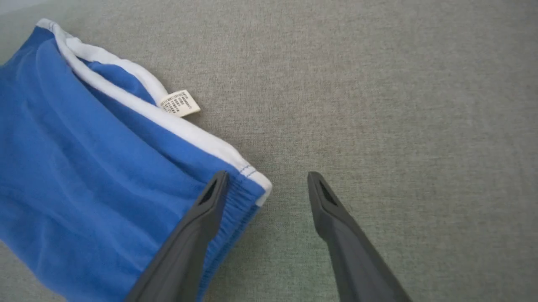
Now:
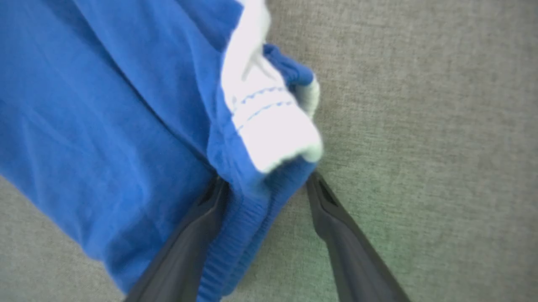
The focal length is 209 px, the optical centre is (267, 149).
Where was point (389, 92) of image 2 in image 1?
[273, 172]
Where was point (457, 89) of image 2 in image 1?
[316, 162]
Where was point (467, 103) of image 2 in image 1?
[324, 170]
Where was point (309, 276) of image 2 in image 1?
out of view
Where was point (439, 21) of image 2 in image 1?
[297, 123]
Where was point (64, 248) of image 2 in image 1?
out of view
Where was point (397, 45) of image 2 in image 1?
[274, 142]
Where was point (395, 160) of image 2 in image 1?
[285, 215]
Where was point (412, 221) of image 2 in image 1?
[306, 259]
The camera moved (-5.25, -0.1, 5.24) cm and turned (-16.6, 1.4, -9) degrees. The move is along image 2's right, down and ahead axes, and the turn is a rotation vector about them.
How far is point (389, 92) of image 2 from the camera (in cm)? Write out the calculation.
Same point in image 1: (273, 172)
Lens distortion: small
Without the rotation = (273, 172) rotated by (16.6, -1.4, 9) degrees = (269, 111)
Shift in x = 269 - 389 = -120 px
Pixels from centre = 269 - 267 = 2 px
Depth = (focal length * move right - pixels from centre * move ahead) / shift = (209 * (-5.25) - 2 * 5.24) / (-120) = (-1097.25 - 10.48) / (-120) = -1107.73 / (-120) = 9.2 cm
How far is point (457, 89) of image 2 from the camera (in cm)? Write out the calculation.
Same point in image 1: (316, 162)
Lens distortion: too large to triangulate
Depth ≈ 8.9 cm
